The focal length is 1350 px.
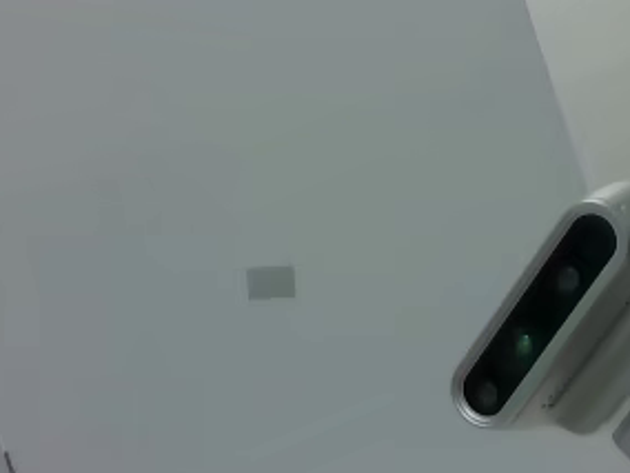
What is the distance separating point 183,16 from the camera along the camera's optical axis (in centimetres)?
86.6

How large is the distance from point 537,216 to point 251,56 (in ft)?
0.680

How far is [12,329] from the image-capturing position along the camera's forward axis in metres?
0.892

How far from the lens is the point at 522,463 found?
87.0cm

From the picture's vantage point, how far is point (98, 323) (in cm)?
88.7

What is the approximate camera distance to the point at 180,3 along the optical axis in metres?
0.866

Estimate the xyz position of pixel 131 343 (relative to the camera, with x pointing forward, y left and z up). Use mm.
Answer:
(886, 120, -70)

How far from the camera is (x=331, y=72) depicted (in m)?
0.860

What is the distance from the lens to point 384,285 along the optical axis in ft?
2.846

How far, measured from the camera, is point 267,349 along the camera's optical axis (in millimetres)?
878

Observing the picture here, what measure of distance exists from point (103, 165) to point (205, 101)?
8.0 centimetres

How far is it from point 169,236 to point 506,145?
0.733ft

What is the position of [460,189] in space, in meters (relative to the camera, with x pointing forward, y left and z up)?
(0.859, -0.092, 0.030)

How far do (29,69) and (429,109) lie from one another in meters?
0.262

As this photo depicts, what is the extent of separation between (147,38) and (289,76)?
96 mm

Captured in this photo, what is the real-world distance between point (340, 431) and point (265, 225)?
14.2 cm

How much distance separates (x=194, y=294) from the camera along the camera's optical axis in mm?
879

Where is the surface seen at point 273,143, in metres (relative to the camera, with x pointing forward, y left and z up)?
(0.867, 0.026, 0.060)
